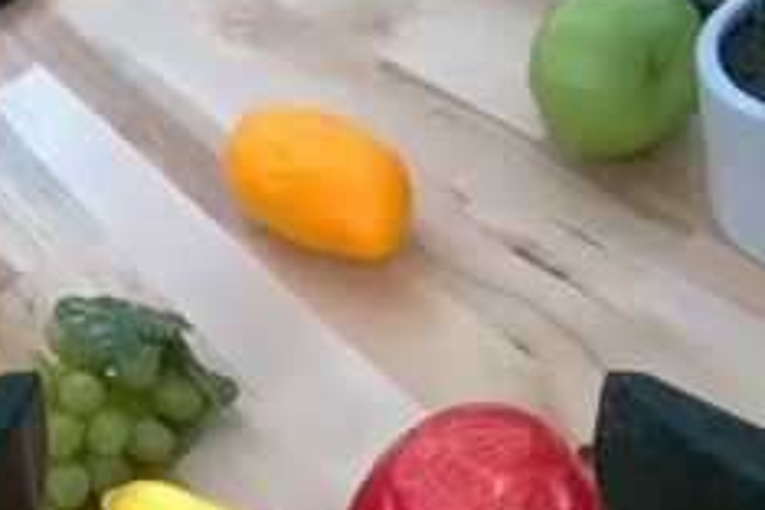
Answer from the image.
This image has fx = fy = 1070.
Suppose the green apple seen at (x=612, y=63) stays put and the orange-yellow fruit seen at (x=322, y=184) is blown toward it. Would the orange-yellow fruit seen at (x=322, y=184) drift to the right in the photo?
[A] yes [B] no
A
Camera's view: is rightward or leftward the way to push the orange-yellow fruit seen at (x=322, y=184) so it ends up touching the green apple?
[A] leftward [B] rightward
B
